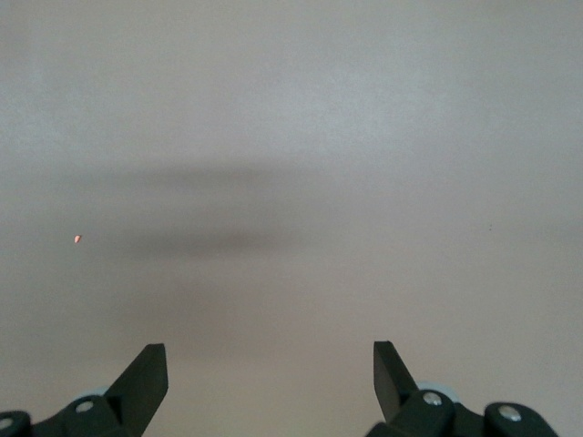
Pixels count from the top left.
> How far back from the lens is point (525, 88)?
In camera coordinates, point (525, 88) has a depth of 0.51 m.
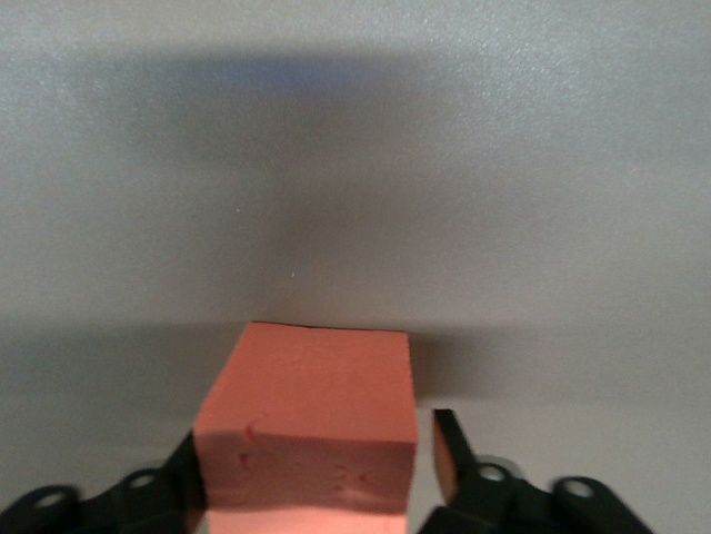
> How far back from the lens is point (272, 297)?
In camera coordinates, point (272, 297) has a depth of 0.17 m.
